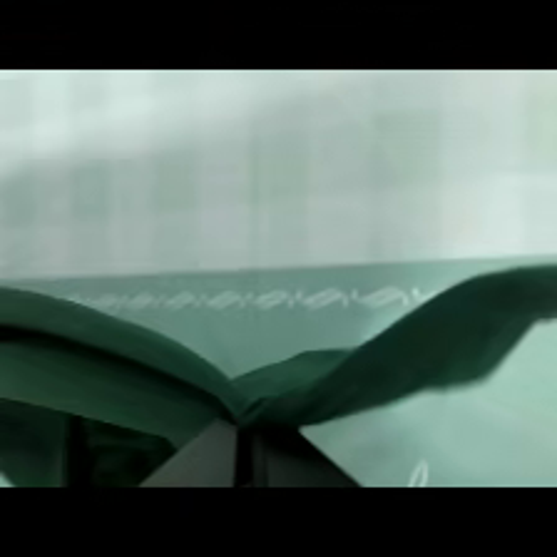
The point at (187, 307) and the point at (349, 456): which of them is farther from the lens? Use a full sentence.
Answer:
For the point at (187, 307) versus the point at (349, 456), the deeper object is the point at (187, 307).
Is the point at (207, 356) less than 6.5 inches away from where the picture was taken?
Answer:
no
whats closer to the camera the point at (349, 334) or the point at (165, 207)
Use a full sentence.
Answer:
When the point at (349, 334) and the point at (165, 207) are compared by distance to the camera, the closer is the point at (349, 334).
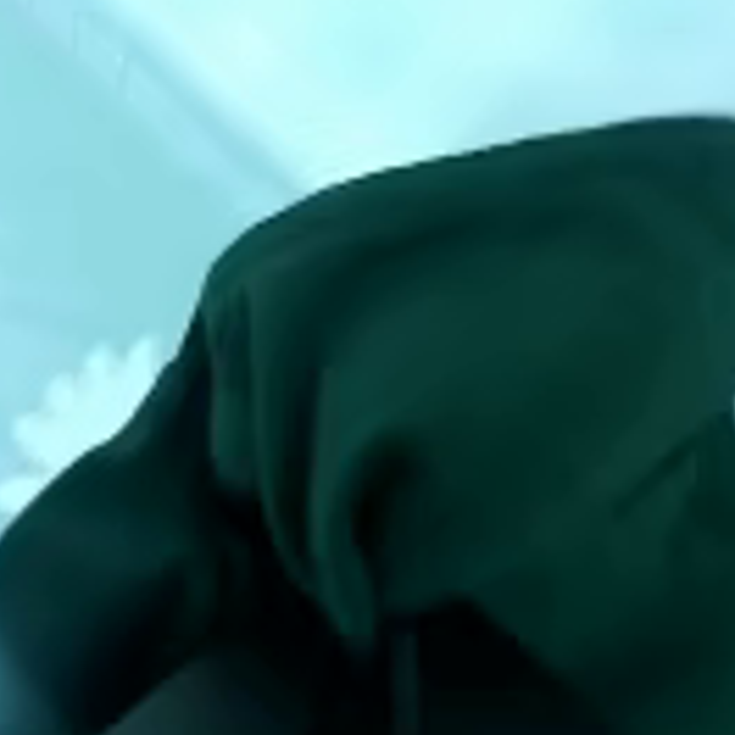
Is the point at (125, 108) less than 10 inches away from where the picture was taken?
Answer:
no
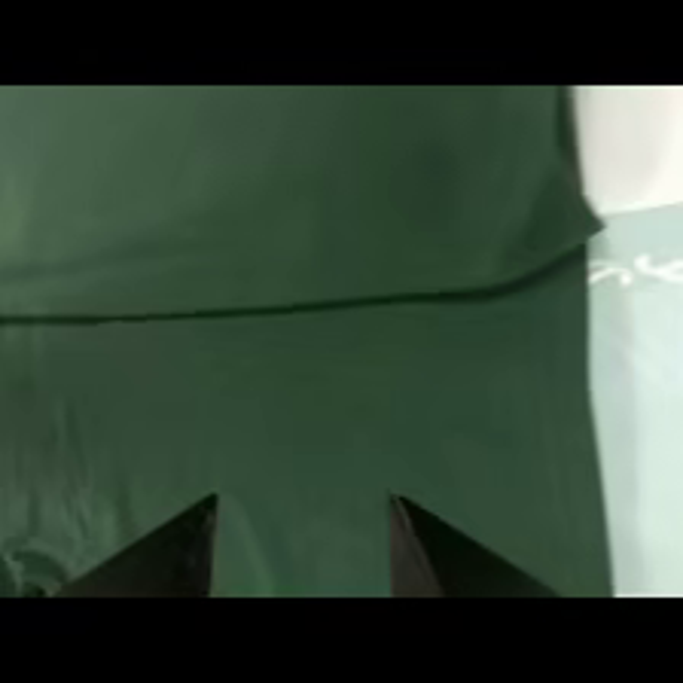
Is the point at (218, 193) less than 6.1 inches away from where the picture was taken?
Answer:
no
